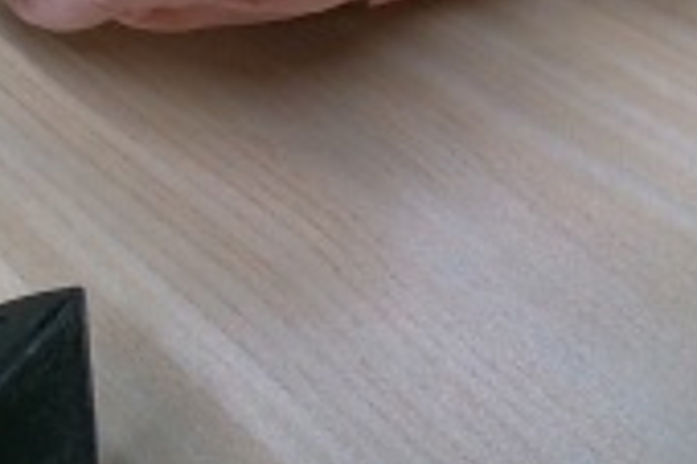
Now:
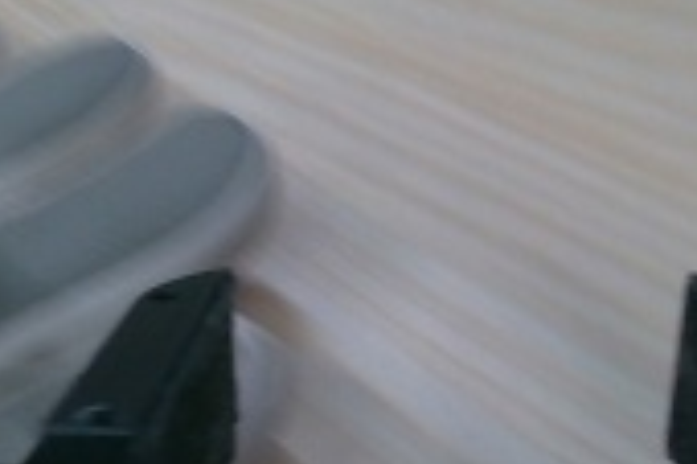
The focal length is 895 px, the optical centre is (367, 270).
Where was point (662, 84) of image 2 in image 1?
out of view
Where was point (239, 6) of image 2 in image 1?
out of view
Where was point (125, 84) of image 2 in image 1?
out of view
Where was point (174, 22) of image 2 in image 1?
out of view
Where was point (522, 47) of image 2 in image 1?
out of view
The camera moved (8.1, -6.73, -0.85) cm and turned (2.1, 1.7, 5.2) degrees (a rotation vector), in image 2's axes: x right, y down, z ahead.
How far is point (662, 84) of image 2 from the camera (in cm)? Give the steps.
Match in image 1: out of view, so can't triangulate
Depth by eye ~ 18.3 cm
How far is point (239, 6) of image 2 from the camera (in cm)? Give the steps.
Match in image 1: out of view, so can't triangulate
Depth by eye ~ 19.9 cm
